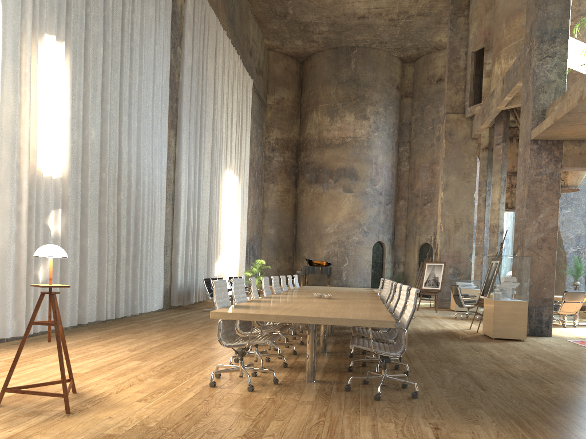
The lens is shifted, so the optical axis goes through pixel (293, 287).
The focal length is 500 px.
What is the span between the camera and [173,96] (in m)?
12.5

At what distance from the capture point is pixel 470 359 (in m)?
6.91

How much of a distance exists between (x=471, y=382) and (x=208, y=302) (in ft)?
36.4

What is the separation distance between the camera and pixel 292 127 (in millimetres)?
25091

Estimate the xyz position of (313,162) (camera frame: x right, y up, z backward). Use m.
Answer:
(0.98, 6.07, -24.31)

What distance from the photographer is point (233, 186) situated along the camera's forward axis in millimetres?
17937

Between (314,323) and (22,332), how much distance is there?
4.75 metres

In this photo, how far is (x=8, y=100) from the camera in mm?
6532

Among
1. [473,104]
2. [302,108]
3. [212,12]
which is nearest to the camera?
[212,12]

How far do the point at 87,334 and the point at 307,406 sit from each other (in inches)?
195

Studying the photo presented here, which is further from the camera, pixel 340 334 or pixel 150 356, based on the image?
pixel 340 334

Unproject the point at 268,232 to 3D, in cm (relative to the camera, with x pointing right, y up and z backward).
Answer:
(-121, 266, -2455)

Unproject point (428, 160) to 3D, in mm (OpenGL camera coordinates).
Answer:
(6391, 5982, -23750)

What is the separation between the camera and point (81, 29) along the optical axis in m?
8.10

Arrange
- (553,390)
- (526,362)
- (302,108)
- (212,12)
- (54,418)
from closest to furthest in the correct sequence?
(54,418) < (553,390) < (526,362) < (212,12) < (302,108)

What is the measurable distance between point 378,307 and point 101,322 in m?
6.00

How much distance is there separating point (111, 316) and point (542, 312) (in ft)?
27.4

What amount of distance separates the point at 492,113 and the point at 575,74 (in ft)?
9.84

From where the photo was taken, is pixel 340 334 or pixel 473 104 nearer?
pixel 340 334

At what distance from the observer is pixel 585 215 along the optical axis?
15.8 meters

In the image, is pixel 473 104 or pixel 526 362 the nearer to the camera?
pixel 526 362

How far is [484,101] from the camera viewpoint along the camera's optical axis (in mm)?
14955

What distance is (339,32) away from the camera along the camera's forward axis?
868 inches
